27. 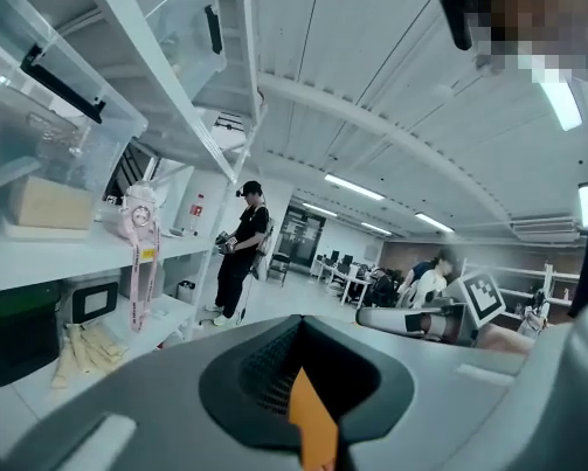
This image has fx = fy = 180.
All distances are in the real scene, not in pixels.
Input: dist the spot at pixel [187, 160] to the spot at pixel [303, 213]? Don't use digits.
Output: Four hundred forty-three centimetres.
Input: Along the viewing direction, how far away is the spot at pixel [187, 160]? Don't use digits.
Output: Ninety-one centimetres.
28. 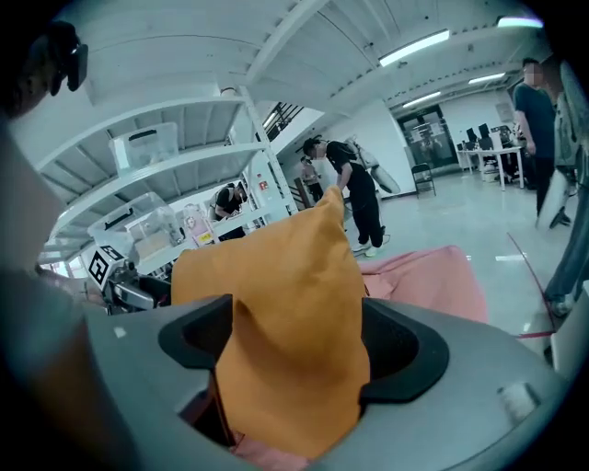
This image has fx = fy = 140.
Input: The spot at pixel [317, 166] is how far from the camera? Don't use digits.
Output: Four hundred thirty-three centimetres.
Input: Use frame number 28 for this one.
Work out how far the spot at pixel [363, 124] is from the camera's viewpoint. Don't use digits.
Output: Three hundred twelve centimetres.
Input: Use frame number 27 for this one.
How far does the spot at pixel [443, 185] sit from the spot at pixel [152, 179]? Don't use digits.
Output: Three hundred ninety-five centimetres.
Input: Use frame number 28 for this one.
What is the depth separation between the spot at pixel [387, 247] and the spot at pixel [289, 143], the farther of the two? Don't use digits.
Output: Two hundred eighteen centimetres.
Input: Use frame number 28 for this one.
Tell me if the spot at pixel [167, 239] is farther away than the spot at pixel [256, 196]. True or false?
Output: False.
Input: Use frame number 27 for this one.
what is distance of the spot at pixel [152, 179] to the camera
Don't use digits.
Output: Ninety-eight centimetres.
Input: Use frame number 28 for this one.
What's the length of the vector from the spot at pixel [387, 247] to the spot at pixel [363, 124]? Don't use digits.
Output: Three hundred fifty-five centimetres.
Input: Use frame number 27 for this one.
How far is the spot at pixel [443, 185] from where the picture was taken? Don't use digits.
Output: Two hundred forty-seven centimetres.
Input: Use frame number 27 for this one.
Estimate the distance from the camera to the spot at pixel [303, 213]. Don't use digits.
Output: Five hundred twenty-four centimetres.
